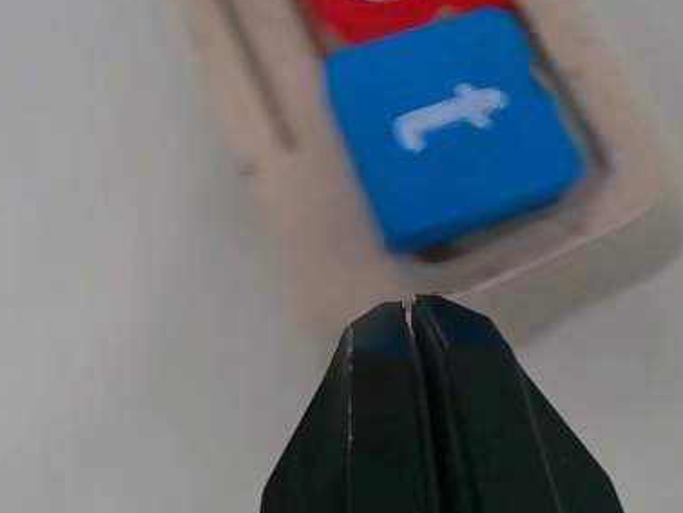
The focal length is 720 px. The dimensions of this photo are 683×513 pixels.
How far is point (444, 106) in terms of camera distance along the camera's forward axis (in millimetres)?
107

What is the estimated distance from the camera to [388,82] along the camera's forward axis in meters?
0.109

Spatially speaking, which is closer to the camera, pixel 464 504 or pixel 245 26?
pixel 464 504

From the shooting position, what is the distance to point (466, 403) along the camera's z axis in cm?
6.7

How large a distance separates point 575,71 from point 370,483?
0.274 ft

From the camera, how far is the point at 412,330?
0.276 feet

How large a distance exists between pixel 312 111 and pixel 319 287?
29mm

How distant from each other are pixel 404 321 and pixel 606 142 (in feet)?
0.172

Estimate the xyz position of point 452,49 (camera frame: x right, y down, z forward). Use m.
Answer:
(0.017, -0.032, 0.110)

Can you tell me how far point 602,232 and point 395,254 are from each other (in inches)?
1.28

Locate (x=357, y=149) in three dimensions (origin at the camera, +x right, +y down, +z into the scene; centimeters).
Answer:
(0.2, -1.6, 10.6)

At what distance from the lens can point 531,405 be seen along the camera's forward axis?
2.87 inches

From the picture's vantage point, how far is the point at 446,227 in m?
0.103

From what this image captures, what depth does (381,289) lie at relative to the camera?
0.108 metres

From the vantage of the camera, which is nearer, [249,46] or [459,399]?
[459,399]

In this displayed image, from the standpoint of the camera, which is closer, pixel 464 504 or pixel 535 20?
pixel 464 504

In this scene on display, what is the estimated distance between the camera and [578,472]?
0.224ft

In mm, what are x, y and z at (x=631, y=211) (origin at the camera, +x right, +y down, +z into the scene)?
(46, -7, 111)

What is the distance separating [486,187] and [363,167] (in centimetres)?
1.8

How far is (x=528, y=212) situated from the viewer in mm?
106
